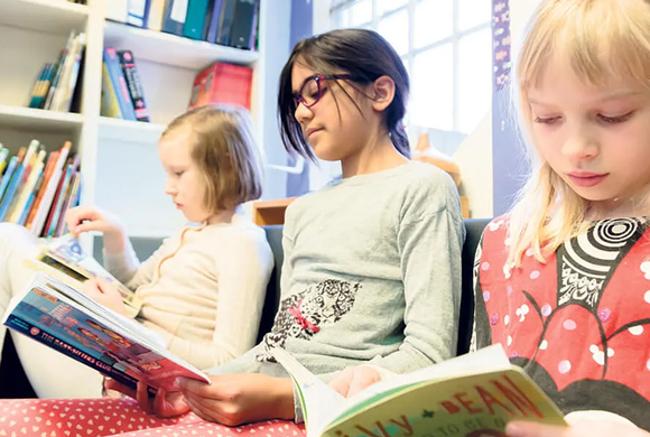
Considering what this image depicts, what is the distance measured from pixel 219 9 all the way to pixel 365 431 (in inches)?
82.4

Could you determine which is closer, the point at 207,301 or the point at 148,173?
the point at 207,301

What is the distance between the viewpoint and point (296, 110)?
106cm

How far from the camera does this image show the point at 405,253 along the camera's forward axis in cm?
87

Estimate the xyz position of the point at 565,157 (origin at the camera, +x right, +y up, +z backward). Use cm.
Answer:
(25, 6, -62)

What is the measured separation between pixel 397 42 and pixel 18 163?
144 centimetres

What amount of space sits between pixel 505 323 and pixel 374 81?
49 cm

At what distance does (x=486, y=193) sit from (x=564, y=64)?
1.18 meters

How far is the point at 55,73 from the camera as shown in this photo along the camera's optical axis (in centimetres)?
200

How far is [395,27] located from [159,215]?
1197mm

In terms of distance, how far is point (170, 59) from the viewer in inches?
92.4

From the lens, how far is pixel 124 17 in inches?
80.1

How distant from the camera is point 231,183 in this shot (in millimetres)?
1286

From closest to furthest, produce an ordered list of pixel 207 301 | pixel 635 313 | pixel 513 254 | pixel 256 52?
1. pixel 635 313
2. pixel 513 254
3. pixel 207 301
4. pixel 256 52

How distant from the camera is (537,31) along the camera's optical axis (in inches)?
25.2

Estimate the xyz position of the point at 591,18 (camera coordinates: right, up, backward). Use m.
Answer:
(0.26, 0.20, -0.60)

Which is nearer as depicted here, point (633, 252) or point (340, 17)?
point (633, 252)

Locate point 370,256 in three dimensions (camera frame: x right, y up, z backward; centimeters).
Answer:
(7, -6, -90)

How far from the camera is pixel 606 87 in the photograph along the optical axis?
585 mm

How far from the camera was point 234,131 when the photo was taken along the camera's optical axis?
1.32 m

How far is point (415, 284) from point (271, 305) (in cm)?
46

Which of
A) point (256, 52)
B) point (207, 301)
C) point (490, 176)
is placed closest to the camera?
point (207, 301)

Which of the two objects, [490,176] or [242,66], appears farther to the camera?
[242,66]
